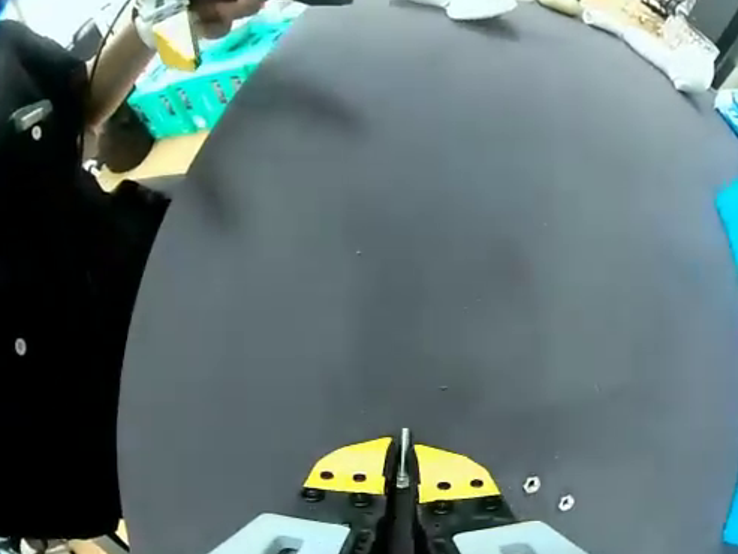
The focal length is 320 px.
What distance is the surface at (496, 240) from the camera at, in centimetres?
~14.4 centimetres
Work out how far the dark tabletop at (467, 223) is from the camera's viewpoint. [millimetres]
~148 millimetres
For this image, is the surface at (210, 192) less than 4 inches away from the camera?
no
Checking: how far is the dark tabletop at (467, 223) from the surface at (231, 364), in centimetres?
~13.1 centimetres
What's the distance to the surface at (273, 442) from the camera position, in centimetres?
~12.1 centimetres
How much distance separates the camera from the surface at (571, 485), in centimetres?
~10.0 centimetres
